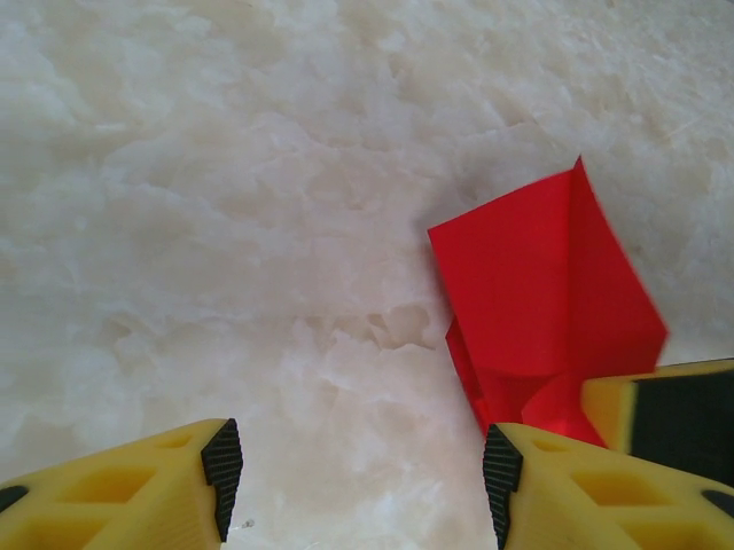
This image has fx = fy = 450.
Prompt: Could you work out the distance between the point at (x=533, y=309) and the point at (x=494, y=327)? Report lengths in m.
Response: 0.023 meters

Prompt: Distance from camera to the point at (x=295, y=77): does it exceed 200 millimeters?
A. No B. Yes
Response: B

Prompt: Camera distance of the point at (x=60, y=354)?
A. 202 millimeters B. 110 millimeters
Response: A

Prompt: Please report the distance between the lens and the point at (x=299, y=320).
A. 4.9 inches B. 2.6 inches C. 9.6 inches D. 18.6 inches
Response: C

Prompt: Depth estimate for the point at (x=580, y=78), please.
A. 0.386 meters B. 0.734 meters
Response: A

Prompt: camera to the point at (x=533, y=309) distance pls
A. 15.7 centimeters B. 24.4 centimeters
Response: B

